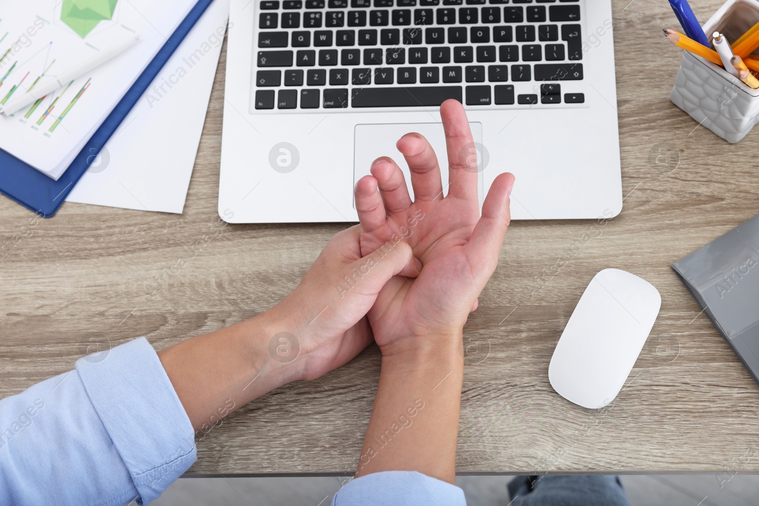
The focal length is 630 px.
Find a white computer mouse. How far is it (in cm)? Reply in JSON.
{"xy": [604, 338], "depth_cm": 50.1}
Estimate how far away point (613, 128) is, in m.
0.553
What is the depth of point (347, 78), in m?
0.570
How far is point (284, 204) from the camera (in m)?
0.563
